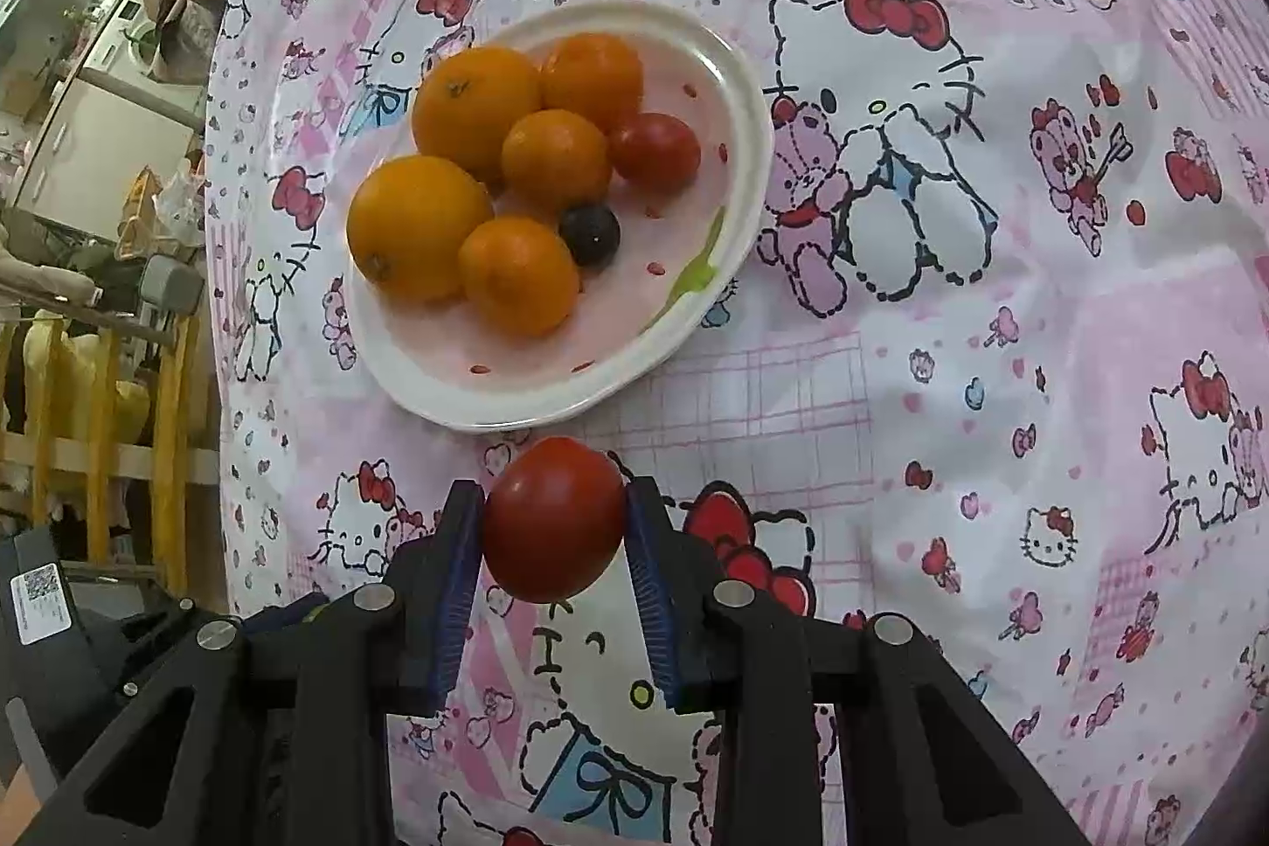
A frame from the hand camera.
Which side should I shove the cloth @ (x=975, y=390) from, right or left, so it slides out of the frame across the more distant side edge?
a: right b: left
a
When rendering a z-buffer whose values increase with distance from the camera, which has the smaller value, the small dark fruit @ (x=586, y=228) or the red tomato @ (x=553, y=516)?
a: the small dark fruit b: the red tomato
b
